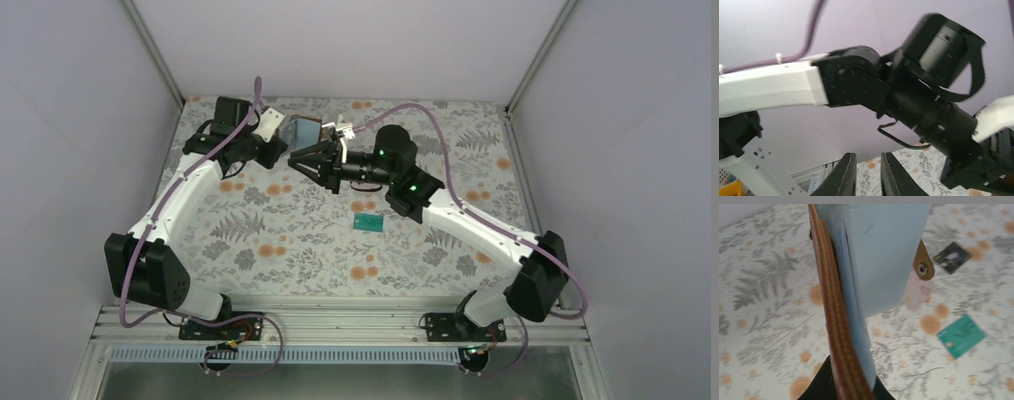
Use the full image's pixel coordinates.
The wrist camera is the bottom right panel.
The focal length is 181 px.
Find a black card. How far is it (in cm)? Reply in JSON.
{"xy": [953, 257], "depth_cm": 40.4}
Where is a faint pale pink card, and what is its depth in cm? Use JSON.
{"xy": [922, 292], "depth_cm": 36.7}
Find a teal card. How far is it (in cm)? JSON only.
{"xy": [962, 335], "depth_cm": 33.8}
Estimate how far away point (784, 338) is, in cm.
31.9
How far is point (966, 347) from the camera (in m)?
0.329
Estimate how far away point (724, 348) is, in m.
0.308
